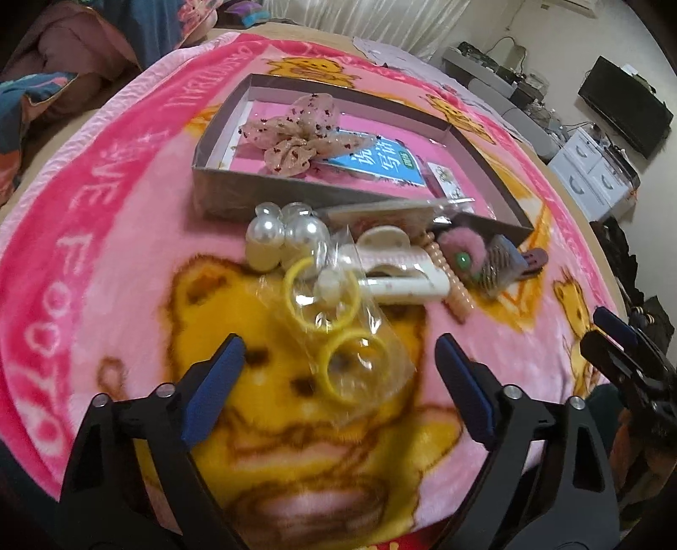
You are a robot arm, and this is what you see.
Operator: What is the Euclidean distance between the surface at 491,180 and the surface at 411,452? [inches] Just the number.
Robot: 12.0
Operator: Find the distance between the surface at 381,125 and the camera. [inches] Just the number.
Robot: 12.5
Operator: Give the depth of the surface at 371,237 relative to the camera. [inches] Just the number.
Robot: 5.4
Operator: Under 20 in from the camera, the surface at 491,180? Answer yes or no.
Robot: yes
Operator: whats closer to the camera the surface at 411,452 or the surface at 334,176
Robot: surface at 411,452
